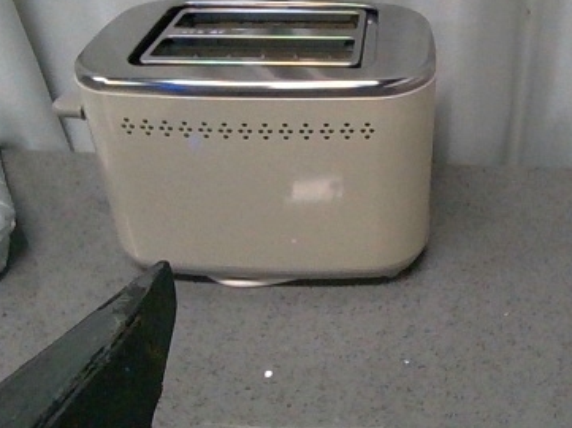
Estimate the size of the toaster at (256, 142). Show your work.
Actual size ≈ 23.3 cm
Edges: (93, 140), (431, 145)
Size in the image = sqrt((431 - 93)^2 + (145 - 140)^2) = 338 px
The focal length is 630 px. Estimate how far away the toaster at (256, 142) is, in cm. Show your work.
Depth = focal length * actual size / size in the image = 630 * 23.3 / 338 = 43.4 cm
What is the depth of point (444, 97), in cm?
63.2
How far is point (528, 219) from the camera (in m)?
0.571
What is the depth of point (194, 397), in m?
0.409
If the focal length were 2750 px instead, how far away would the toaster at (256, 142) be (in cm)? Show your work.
Depth = focal length * actual size / size in the image = 2750 * 23.3 / 338 = 189.6 cm
